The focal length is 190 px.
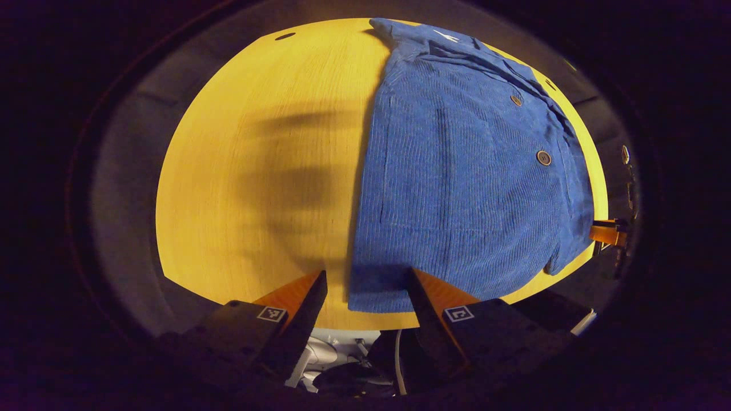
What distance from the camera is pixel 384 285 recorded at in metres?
0.144

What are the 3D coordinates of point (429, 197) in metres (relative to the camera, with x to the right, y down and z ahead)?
(0.054, -0.012, 0.145)

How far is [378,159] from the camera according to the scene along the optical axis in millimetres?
148

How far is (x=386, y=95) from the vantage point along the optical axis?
147 millimetres

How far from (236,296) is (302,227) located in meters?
0.139

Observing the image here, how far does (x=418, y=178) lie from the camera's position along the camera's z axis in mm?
147

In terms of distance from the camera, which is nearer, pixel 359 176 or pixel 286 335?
pixel 286 335

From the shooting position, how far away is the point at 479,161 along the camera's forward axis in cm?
14.6

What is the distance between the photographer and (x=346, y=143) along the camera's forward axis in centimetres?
15.0

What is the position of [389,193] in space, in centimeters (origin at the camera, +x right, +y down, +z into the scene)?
(2.0, -1.5, 14.6)

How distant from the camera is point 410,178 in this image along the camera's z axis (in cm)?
14.8

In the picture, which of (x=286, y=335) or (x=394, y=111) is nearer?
(x=286, y=335)

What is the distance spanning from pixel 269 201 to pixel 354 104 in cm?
13.3

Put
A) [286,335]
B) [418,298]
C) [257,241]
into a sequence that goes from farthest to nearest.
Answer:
[257,241]
[418,298]
[286,335]

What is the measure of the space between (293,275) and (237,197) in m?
0.105

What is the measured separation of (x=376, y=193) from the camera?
14.7 cm

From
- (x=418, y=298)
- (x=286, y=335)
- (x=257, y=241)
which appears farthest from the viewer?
(x=257, y=241)

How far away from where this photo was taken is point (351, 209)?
149 millimetres

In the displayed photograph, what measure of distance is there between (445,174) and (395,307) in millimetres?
141

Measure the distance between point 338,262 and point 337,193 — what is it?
0.067 m

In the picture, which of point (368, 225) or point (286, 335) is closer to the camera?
point (286, 335)

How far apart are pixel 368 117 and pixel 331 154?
54 millimetres

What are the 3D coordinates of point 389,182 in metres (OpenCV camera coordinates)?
(0.020, -0.026, 0.147)
